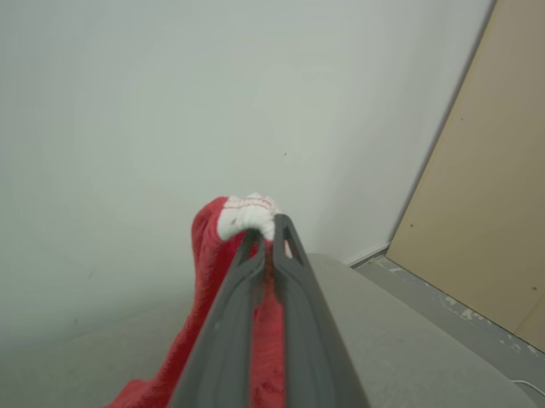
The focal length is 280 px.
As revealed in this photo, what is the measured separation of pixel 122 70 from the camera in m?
0.365

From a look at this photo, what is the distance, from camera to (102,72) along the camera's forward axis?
0.350 meters

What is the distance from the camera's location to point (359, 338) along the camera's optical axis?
0.445 metres

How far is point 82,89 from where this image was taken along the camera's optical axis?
34.2cm

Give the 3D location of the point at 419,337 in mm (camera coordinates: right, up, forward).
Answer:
(266, -241, 482)

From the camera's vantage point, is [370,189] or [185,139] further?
[370,189]

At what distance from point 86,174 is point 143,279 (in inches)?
8.74

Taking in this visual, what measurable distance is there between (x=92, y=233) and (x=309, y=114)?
0.491 m

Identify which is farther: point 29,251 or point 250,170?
point 250,170

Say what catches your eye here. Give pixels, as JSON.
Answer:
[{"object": "beige panel", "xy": [538, 170]}]

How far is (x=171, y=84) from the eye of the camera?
1.362 ft

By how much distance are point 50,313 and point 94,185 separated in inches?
8.65

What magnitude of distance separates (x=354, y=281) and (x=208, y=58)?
1.734 ft

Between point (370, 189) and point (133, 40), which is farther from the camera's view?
point (370, 189)

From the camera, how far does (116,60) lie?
1.166 ft

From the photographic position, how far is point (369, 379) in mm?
370

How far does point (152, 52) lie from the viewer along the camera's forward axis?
0.381m

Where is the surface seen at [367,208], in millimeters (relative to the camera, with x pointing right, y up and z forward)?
(343, -17, 993)
